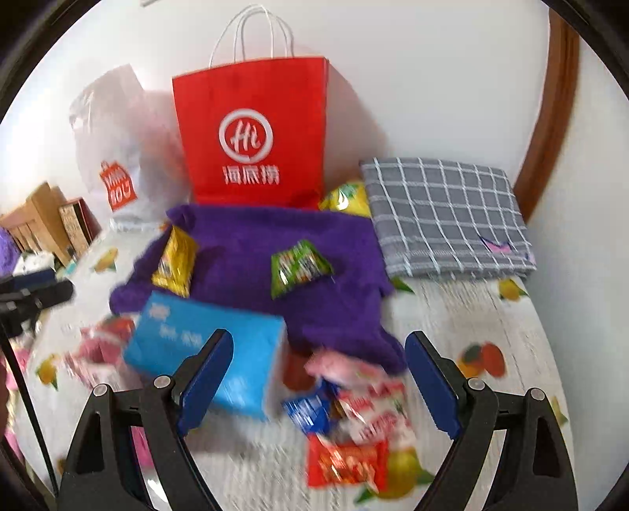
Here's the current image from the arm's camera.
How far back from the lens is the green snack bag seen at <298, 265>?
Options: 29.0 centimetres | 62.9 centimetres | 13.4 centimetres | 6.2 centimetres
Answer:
29.0 centimetres
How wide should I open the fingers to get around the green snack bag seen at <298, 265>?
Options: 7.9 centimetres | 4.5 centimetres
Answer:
4.5 centimetres
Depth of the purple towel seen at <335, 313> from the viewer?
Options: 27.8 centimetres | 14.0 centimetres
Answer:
27.8 centimetres
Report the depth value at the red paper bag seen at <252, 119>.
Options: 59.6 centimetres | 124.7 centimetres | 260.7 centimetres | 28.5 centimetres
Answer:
28.5 centimetres
